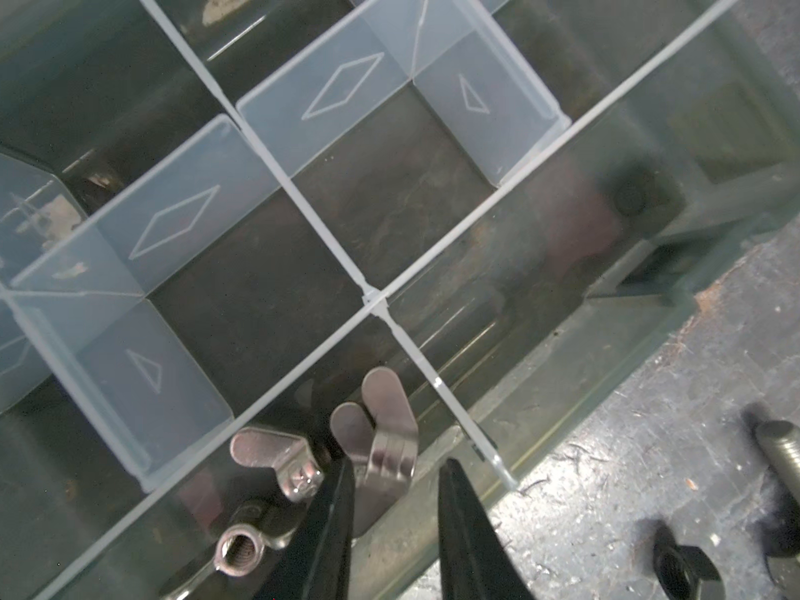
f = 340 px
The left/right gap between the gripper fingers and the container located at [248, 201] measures 6 centimeters left.
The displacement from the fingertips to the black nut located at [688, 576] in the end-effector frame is 12 centimeters right, 7 centimeters down and 1 centimeter forward.
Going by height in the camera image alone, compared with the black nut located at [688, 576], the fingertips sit higher.
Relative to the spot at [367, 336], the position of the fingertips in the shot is lower.
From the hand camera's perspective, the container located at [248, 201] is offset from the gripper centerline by 6 centimeters up.
